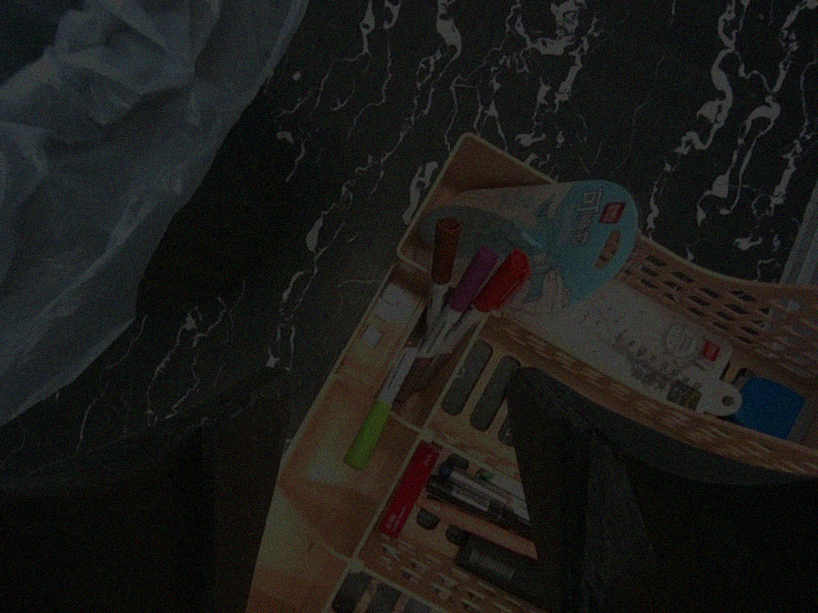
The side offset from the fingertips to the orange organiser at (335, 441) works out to 41 mm to the left.
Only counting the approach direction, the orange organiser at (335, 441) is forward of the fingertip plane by 66 mm.
